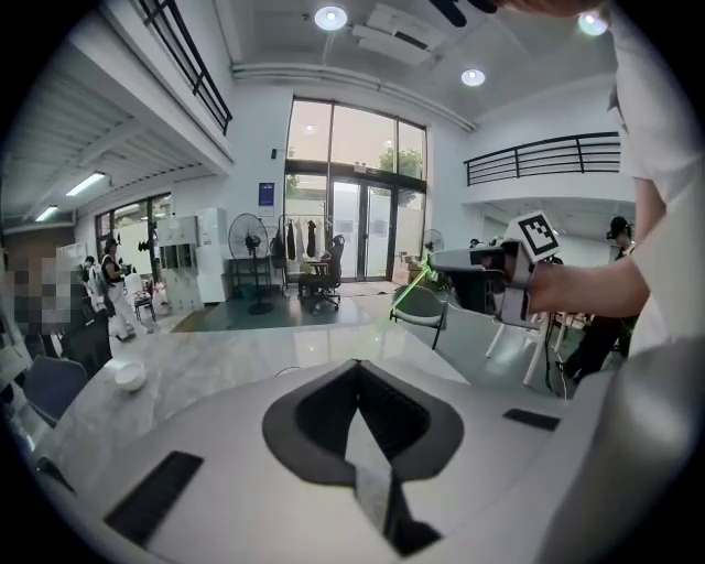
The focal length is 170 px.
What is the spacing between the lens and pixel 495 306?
191 mm

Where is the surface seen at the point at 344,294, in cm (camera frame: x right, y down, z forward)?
(-22.9, 27.9, 322.0)

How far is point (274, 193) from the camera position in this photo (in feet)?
9.199

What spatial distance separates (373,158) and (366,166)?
1.140 feet

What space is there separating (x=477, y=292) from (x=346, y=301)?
2747 mm

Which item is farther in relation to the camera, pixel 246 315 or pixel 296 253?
pixel 296 253

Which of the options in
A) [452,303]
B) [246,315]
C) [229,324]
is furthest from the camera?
[452,303]

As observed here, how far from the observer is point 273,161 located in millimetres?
2634

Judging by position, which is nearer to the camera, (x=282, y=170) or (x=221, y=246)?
(x=221, y=246)

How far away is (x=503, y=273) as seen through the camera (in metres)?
0.182

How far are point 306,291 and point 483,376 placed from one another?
2837mm

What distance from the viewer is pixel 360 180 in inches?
135.75

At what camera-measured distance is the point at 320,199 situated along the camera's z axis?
332.4 centimetres

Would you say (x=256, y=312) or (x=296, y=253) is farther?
(x=296, y=253)

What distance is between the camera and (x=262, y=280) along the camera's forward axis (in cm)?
300.5

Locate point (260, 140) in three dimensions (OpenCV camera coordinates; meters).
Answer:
(-1.864, -2.740, 2.411)

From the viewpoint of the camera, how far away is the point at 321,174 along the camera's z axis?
124.16 inches

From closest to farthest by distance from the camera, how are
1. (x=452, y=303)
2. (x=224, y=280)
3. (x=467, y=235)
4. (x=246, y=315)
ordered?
(x=246, y=315)
(x=224, y=280)
(x=452, y=303)
(x=467, y=235)

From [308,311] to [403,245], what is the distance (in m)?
2.924

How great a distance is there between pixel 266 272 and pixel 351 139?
137.89 inches

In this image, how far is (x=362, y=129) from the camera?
3.148 m

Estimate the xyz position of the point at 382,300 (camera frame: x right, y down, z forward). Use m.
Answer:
(0.493, 0.365, 3.025)

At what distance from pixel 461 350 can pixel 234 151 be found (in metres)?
4.853
